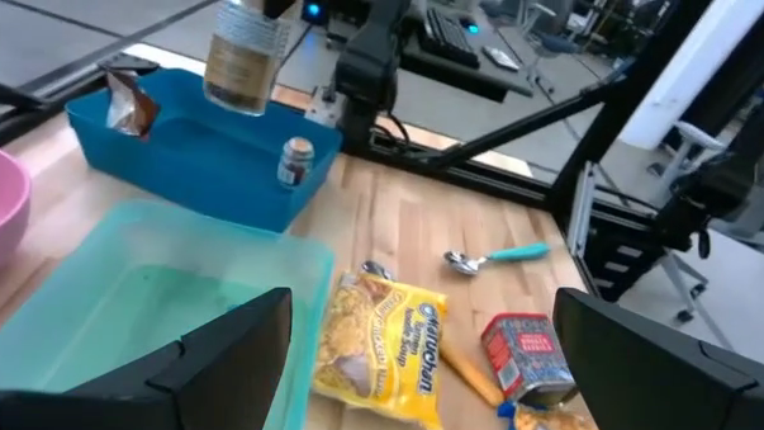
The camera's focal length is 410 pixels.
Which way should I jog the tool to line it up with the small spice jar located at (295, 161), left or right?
Left.

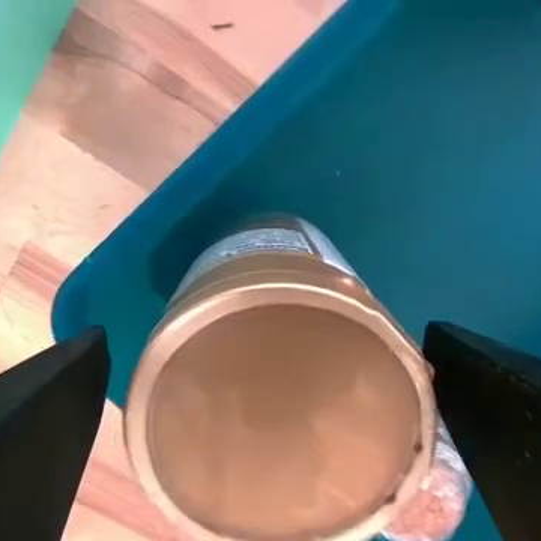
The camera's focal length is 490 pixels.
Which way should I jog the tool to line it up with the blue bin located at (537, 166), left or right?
Right.

